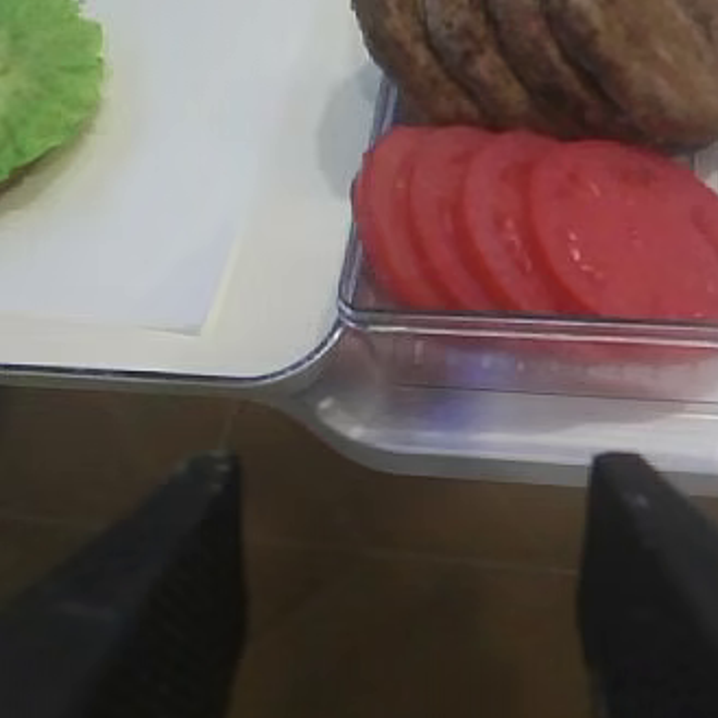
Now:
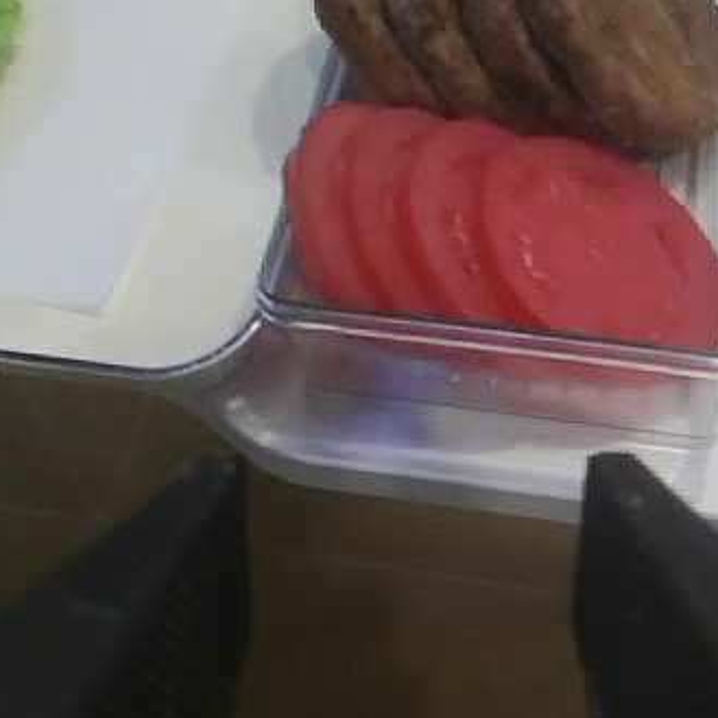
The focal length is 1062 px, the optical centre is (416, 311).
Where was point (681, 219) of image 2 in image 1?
[716, 205]
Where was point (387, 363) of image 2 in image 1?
[456, 357]
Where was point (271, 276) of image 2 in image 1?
[349, 287]
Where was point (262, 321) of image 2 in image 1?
[344, 328]
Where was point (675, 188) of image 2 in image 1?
[709, 177]
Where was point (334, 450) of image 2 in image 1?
[418, 439]
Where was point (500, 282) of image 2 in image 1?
[552, 276]
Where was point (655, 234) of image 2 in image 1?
[693, 220]
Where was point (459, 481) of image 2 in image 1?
[529, 458]
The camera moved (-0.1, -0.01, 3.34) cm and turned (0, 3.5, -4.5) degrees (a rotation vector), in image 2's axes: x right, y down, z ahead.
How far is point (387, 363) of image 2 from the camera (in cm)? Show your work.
In image 1: (456, 357)
Lens distortion: small
With the camera's turn undone = (456, 357) rotated by (0, -3.5, 4.5) degrees = (387, 357)
Parallax in y = 357 - 363 = -6 px, too small to triangulate
Estimated depth ~ 29.0 cm
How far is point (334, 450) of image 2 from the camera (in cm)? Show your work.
In image 1: (418, 439)
Lens distortion: small
With the camera's turn undone = (418, 439) rotated by (0, -3.5, 4.5) degrees = (343, 436)
Parallax in y = 436 - 450 = -14 px
Pixels from centre = 436 - 311 = 125 px
Depth = (focal length * move down - pixels from centre * move ahead) / parallax = (1062 * (-0.01) - 125 * 3.34) / (-14) = (-10.62 - 417.5) / (-14) = -428.12 / (-14) = 30.6 cm
